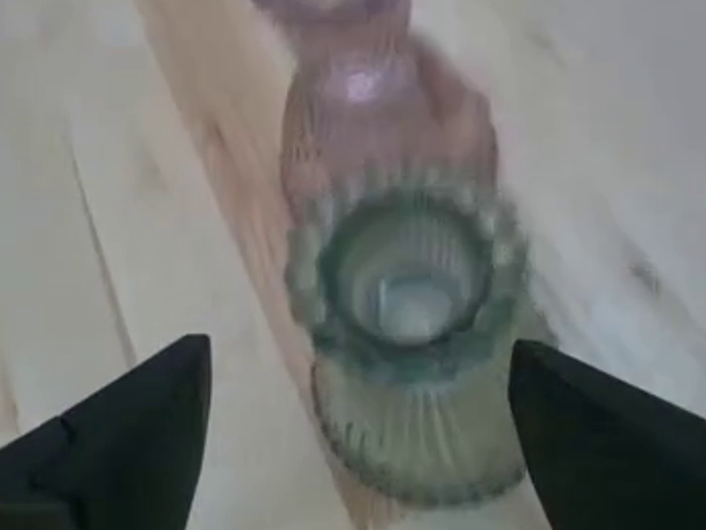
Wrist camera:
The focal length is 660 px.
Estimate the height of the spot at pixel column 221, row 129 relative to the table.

~0.000 meters

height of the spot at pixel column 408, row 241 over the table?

~0.051 meters

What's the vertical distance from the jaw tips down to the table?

~0.082 meters

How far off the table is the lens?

~0.189 meters

